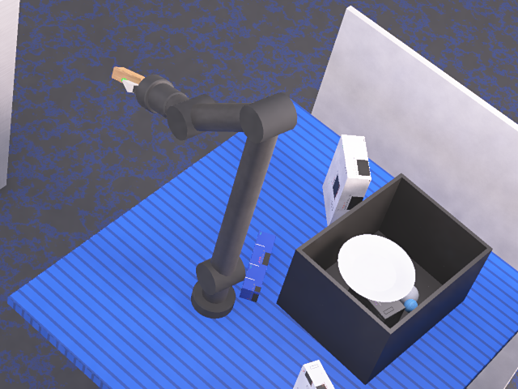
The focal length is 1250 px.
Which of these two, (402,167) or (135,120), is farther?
(135,120)

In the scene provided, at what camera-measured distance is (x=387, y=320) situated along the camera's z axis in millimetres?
3031

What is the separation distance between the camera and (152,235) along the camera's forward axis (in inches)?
123.33

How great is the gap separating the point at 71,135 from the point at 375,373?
5.903 feet

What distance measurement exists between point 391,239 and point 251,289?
0.451 meters

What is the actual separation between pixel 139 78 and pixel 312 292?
65.0 centimetres

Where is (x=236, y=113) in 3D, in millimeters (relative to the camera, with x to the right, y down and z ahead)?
(-46, -169, 2583)

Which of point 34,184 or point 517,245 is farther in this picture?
point 34,184

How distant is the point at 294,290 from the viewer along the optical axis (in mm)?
2993

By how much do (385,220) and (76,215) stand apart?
1.296 m

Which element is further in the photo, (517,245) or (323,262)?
(517,245)

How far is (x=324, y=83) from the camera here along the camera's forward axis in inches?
146.70

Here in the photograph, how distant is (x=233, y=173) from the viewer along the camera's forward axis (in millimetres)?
3322

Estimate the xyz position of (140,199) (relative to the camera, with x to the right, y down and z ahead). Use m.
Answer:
(-0.404, 0.018, 4.242)

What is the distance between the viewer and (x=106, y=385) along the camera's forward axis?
2.830 m

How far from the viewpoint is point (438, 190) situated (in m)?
3.640

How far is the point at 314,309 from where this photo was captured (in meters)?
2.970
